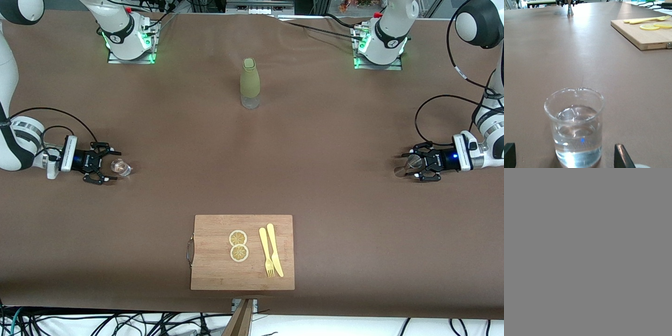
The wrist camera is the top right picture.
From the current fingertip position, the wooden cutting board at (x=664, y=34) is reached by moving 243 mm to the right, 160 mm up and 299 mm forward.
